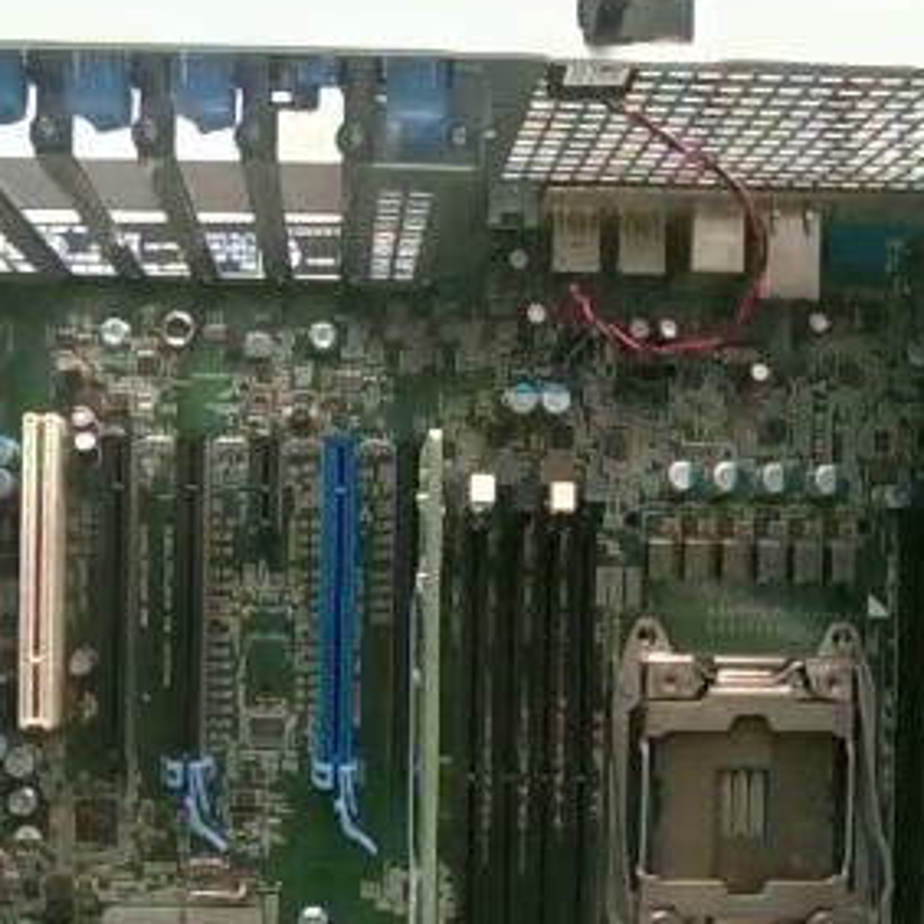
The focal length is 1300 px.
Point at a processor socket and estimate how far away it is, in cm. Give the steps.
Location: (735, 814)
Opposite edges: (611, 799), (856, 799)
Apparent span = 856 − 611 = 245 px
Actual span ≈ 7.1 cm
Distance from the camera = focal length × actual span / apparent span = 1300 × 7.1 / 245 = 37.7 cm
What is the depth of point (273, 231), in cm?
31.2
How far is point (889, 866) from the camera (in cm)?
36.4
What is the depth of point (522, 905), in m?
0.364
